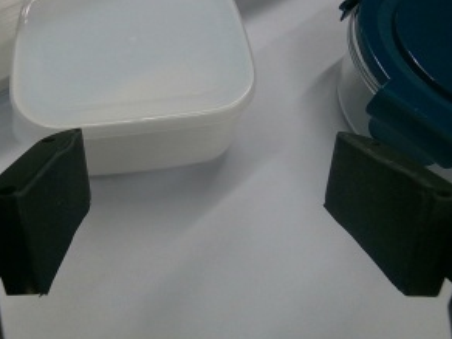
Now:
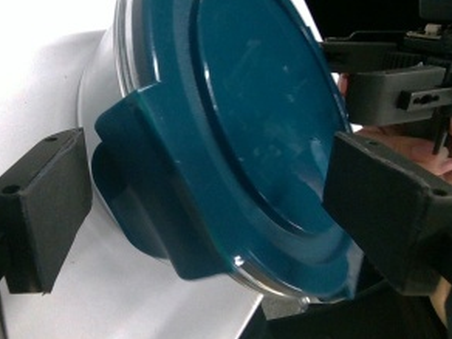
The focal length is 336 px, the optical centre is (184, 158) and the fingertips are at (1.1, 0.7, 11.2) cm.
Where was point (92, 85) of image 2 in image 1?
[347, 95]
